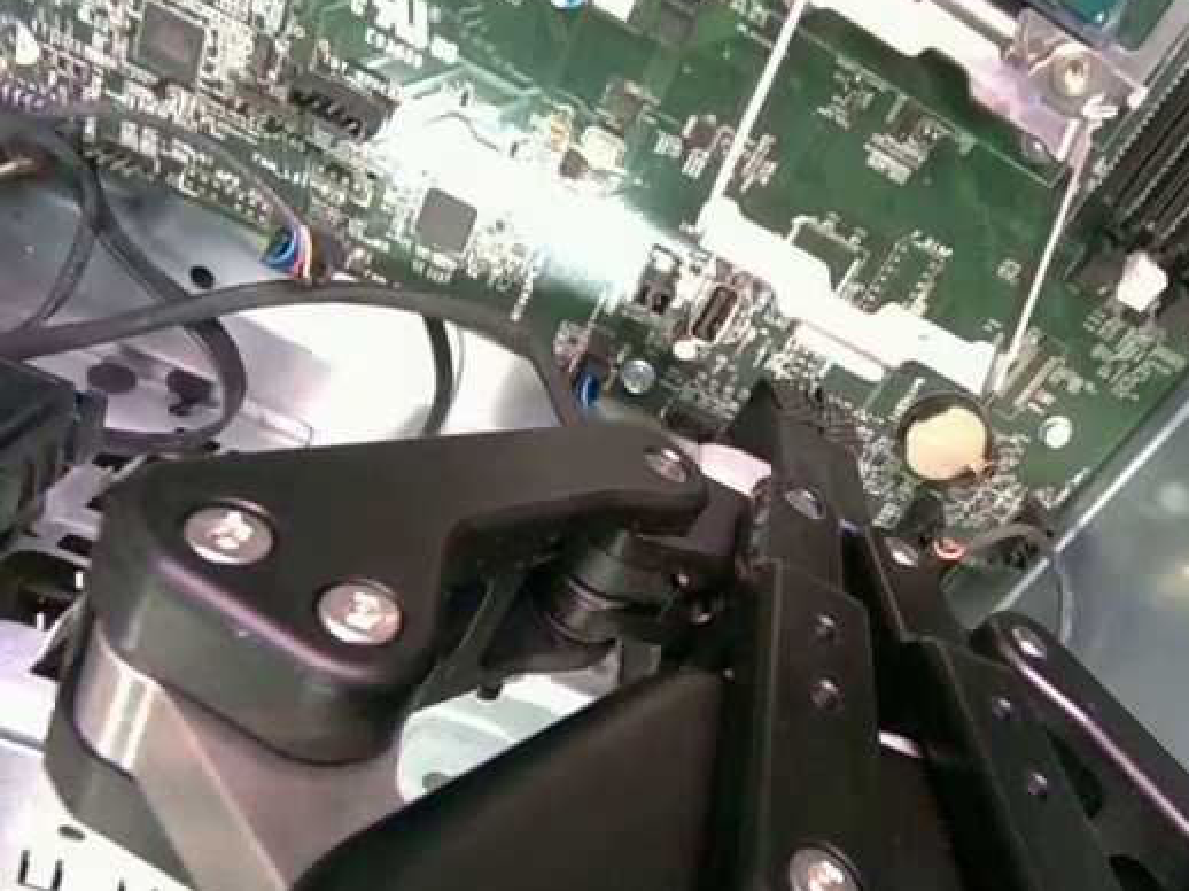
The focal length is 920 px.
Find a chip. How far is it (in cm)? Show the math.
Position in the image: (171, 42)
Opposite edges: (135, 35), (204, 54)
Span in pixels = sqrt((204 - 135)^2 + (54 - 35)^2) = 72 px
Actual span ≈ 1.3 cm
Distance = focal length * actual span / span in pixels = 920 * 1.3 / 72 = 16.6 cm
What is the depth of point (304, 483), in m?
0.08
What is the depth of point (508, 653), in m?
0.10
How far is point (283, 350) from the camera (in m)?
0.22
